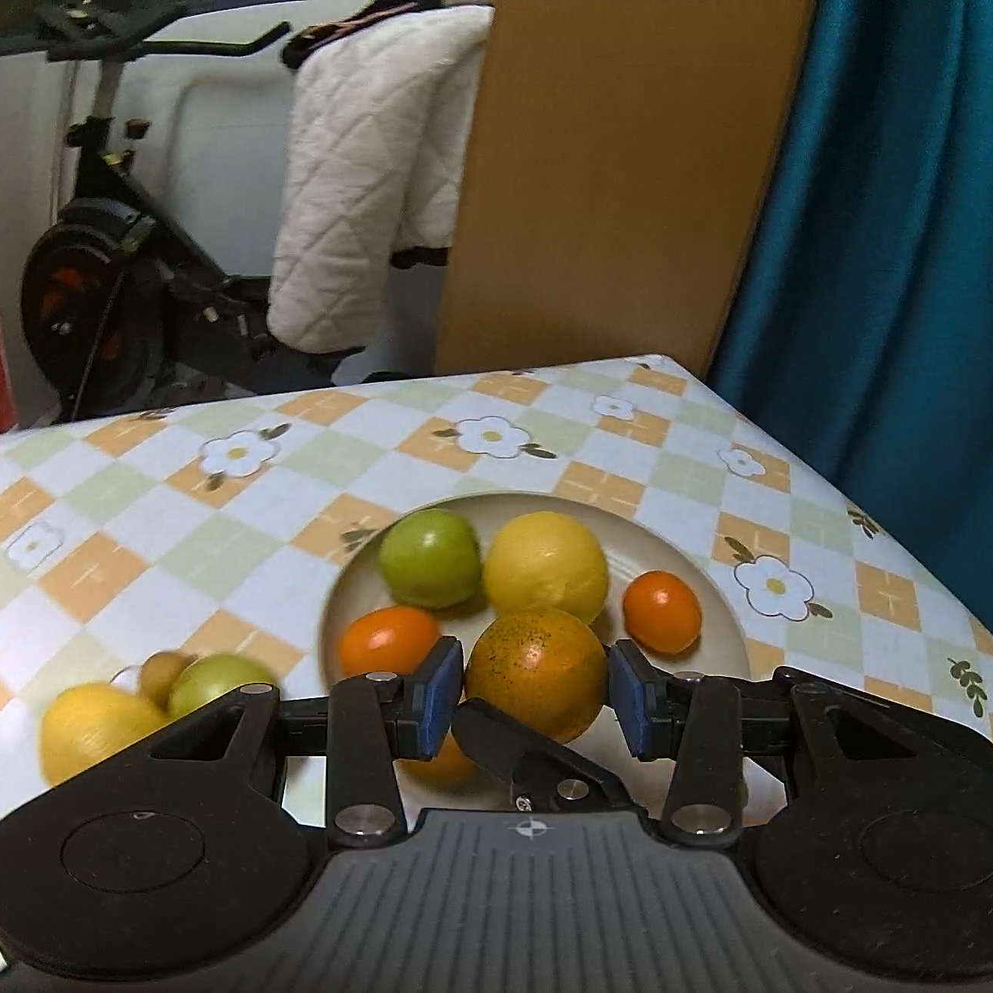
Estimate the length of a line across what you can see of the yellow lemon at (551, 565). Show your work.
Real size ≈ 5.4 cm
Endpoints: (486, 555), (608, 574)
Size in the image = √((608 − 486)² + (574 − 555)²) = 123 px
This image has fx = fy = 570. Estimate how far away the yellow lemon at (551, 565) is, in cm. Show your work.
Distance from the camera = focal length × real size / size in the image = 570 × 5.4 / 123 = 25.0 cm
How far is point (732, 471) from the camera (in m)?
0.43
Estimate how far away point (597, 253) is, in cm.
55.6
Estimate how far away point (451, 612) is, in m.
0.27
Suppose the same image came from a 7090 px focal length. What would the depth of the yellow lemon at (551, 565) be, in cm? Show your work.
Distance from the camera = focal length × real size / size in the image = 7090 × 5.4 / 123 = 311.3 cm
